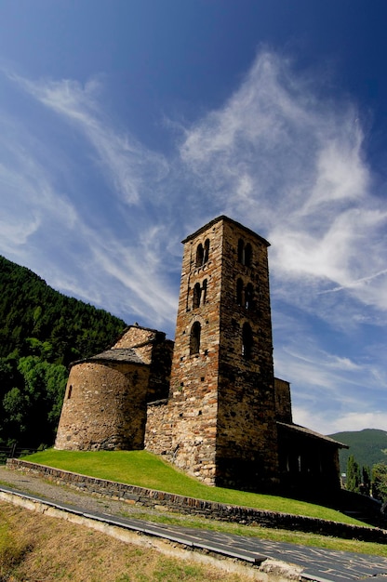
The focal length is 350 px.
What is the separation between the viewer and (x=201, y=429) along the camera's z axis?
17.0 m

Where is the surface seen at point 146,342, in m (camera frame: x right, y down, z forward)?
(-3.23, 3.55, 24.02)

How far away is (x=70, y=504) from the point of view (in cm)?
959

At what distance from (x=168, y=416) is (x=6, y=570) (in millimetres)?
13448

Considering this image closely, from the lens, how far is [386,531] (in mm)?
16219

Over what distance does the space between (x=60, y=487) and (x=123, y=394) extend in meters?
7.73

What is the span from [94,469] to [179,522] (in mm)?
7992

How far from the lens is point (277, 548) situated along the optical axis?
21.8 ft

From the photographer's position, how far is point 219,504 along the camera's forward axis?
11.5 meters

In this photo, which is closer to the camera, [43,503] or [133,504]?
[43,503]

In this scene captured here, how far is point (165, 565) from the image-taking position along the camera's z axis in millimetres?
5398

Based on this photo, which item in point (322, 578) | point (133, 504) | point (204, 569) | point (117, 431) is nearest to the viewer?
point (322, 578)

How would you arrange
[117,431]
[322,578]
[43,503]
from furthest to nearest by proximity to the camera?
[117,431] > [43,503] > [322,578]

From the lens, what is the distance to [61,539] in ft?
23.5

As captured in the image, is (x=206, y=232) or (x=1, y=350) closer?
(x=206, y=232)

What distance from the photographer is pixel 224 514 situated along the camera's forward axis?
11352mm

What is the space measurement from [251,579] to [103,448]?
57.4 ft

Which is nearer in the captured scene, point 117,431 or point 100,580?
point 100,580

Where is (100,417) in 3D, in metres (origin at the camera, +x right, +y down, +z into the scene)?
(-5.52, 7.58, 20.84)

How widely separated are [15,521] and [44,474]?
7868 millimetres

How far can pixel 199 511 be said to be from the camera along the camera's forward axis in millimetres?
11227

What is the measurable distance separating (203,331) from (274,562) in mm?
15080

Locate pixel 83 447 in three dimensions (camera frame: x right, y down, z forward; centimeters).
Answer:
(-642, 913, 2036)
